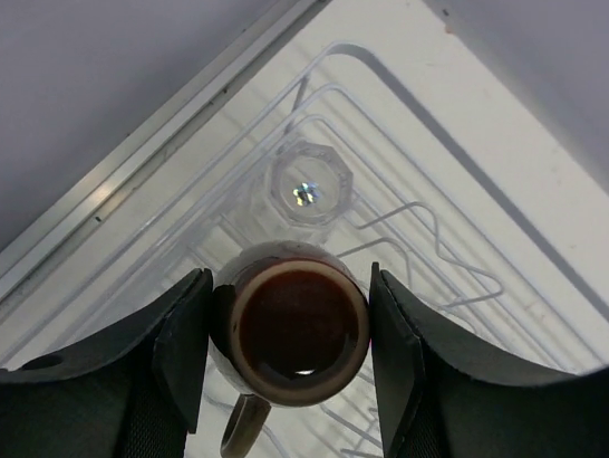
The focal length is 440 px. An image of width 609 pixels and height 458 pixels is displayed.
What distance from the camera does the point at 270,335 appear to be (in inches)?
4.90

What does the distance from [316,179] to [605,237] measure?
13.21 inches

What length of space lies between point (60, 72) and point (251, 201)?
141mm

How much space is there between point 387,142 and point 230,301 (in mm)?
263

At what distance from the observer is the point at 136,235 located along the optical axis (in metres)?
0.287

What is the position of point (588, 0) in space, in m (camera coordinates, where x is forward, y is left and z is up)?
(0.332, -0.222, 0.179)

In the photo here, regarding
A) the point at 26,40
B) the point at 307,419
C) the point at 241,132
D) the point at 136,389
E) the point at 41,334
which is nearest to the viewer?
the point at 136,389

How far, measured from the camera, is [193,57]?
12.73 inches

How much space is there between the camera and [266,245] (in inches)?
5.53

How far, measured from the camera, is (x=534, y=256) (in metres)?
0.380

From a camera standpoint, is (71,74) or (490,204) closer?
(71,74)

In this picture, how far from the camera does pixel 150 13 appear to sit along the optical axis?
238 millimetres

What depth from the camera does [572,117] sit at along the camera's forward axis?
415 mm

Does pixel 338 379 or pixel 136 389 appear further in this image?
pixel 338 379

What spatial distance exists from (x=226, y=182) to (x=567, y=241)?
0.312 metres

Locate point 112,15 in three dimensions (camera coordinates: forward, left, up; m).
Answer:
(0.213, 0.094, 0.105)

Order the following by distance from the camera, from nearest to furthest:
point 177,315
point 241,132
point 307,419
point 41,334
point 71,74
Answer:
1. point 177,315
2. point 71,74
3. point 41,334
4. point 307,419
5. point 241,132

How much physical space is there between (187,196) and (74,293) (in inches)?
3.69

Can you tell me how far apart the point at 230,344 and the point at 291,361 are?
0.018 m

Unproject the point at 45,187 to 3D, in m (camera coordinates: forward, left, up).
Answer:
(0.275, 0.163, 0.026)

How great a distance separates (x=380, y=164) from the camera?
34.9 centimetres

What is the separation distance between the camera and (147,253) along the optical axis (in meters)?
0.285

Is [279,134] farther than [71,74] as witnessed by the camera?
Yes
